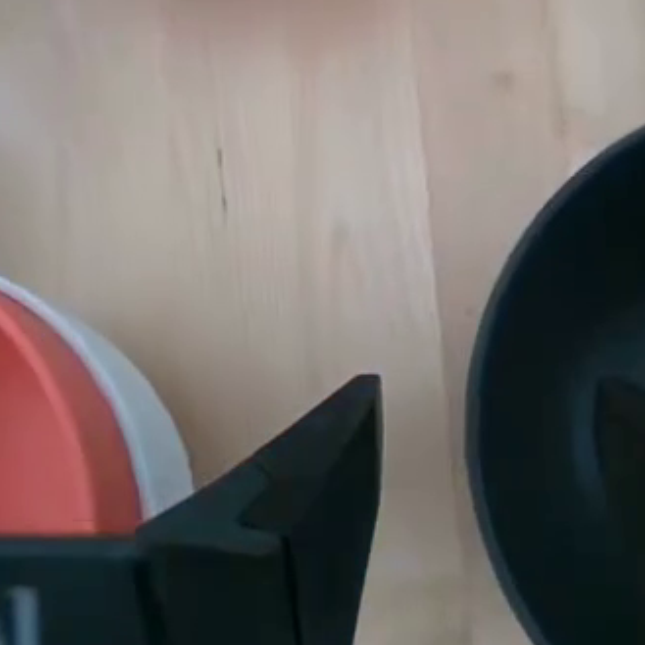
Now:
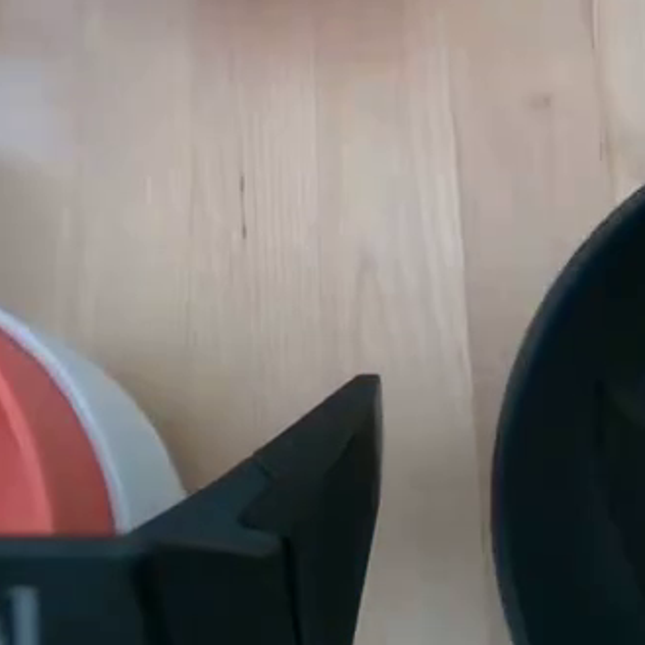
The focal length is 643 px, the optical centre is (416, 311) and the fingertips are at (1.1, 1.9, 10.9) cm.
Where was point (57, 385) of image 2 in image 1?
[76, 353]
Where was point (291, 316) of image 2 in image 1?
[271, 280]
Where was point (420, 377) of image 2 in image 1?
[394, 336]
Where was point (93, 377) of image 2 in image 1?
[103, 339]
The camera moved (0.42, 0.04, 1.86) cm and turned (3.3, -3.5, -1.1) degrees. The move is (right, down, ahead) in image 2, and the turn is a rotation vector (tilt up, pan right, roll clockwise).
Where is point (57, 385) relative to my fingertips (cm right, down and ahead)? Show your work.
Same point in image 1: (76, 353)
Lens distortion: small
Corrected for the turn = (76, 353) rotated by (-3.3, 3.5, 1.1) degrees = (122, 383)
Disparity in x = 122 − 57 = 65 px
Pixels from centre = 122 − 416 = -294 px
Depth = (focal length × move right − pixels from centre × move ahead) / disparity = (643 × 0.42 − (-294) × 1.86) / 65 = (270.06 − (-546.84)) / 65 = 816.9 / 65 = 12.6 cm
Right of the camera = (x − centre x) × depth / focal length = (57 − 416) × 12.6 / 643 = -7.0 cm
Down from the camera = (y − centre y) × depth / focal length = (385 − 311) × 12.6 / 643 = 1.5 cm
Offset = (right, down, depth) − fingertips = (-7.0, 1.5, 12.6) − (1.1, 1.9, 10.9) = (-8.1, -0.4, 1.7) cm
Would closing now pinch that exact spot? no
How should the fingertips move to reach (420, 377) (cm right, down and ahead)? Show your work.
Same point in image 1: (394, 336)
Lens distortion: small
Corrected for the turn = (394, 336) rotated by (-3.3, 3.5, 1.1) degrees = (432, 373)
Disparity in x = 432 − 420 = 12 px
Pixels from centre = 432 − 416 = 16 px
Depth = (focal length × move right − pixels from centre × move ahead) / disparity = (643 × 0.42 − 16 × 1.86) / 12 = (270.06 − 29.76) / 12 = 240.3 / 12 = 20.0 cm
Right of the camera = (x − centre x) × depth / focal length = (420 − 416) × 20.0 / 643 = 0.1 cm
Down from the camera = (y − centre y) × depth / focal length = (377 − 311) × 20.0 / 643 = 2.1 cm
Offset = (right, down, depth) − fingertips = (0.1, 2.1, 20.0) − (1.1, 1.9, 10.9) = (-1.0, 0.2, 9.1) cm
Would closing now pinch that exact spot? no
